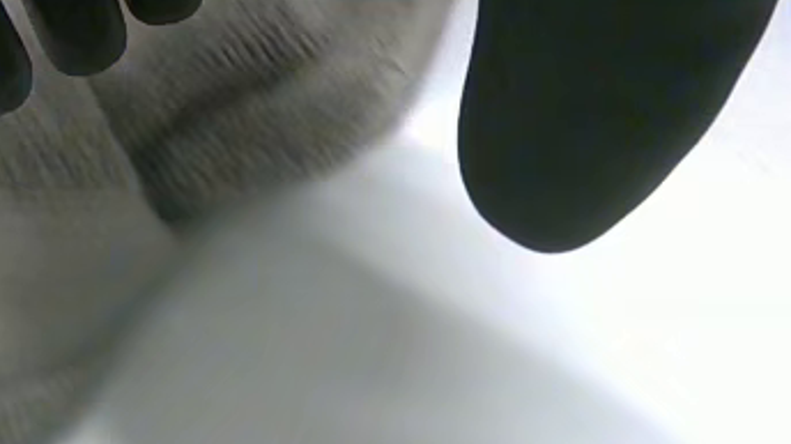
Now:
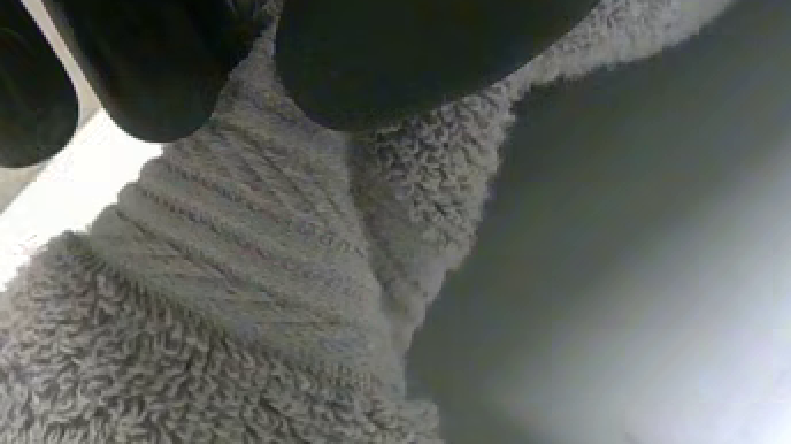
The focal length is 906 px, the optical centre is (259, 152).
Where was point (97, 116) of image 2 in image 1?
out of view
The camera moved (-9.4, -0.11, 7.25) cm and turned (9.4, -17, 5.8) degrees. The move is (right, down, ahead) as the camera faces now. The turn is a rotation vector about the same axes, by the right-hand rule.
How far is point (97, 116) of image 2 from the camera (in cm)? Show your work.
Match in image 1: out of view, so can't triangulate
Depth ≈ 67.2 cm
